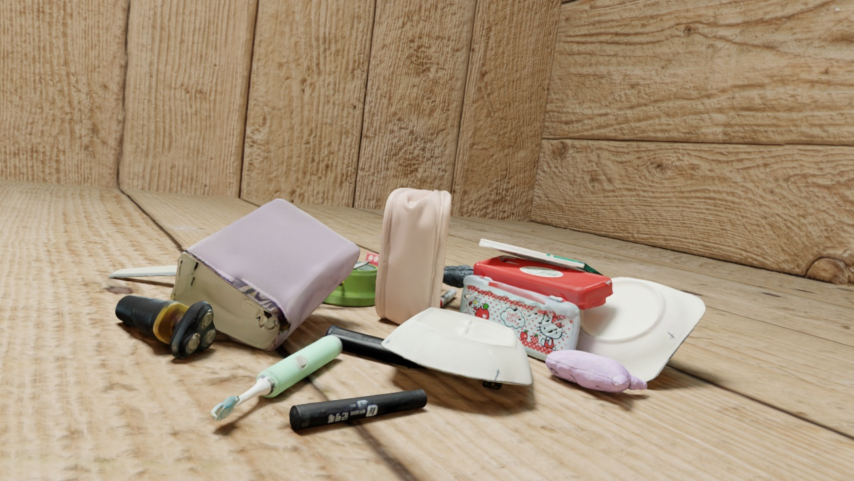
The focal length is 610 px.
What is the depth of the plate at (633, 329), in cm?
78.7
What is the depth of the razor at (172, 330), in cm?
67.2
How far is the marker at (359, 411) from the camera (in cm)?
53.1
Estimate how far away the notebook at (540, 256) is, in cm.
92.5
